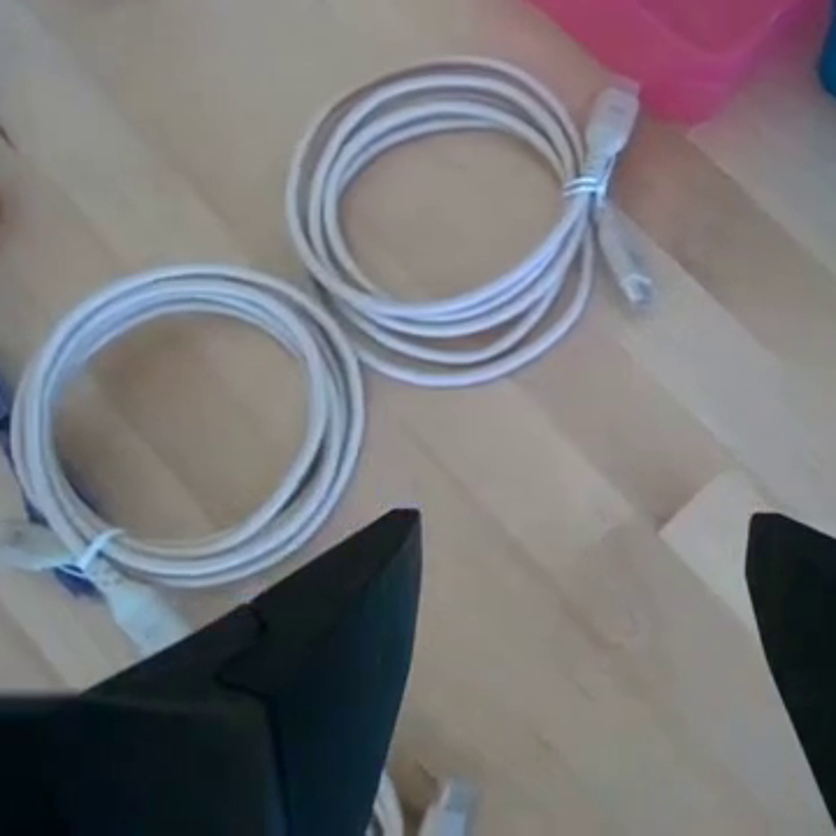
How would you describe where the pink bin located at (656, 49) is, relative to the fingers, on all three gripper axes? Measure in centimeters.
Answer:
That's 4.6 centimeters right, 8.8 centimeters up and 25.7 centimeters forward.
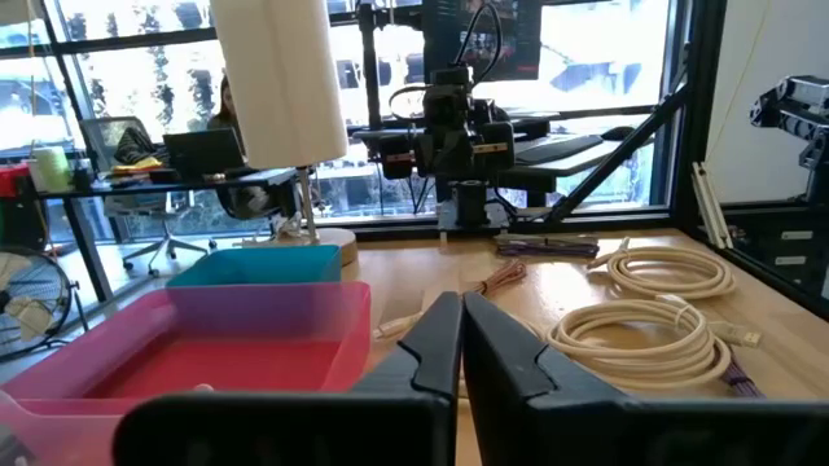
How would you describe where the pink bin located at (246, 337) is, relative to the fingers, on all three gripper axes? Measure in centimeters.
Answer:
That's 21.1 centimeters left, 21.9 centimeters down and 31.9 centimeters forward.
